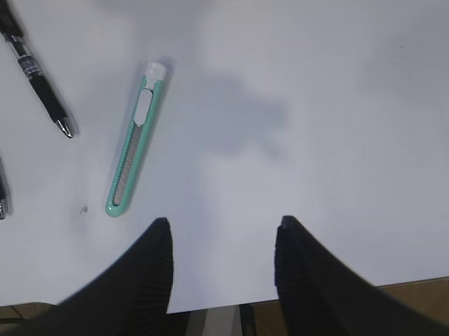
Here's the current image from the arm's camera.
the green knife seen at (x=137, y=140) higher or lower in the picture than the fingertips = higher
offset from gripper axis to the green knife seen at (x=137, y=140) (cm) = left by 6.4, then down by 2.9
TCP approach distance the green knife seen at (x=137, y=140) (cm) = 15.5
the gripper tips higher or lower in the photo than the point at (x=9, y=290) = higher
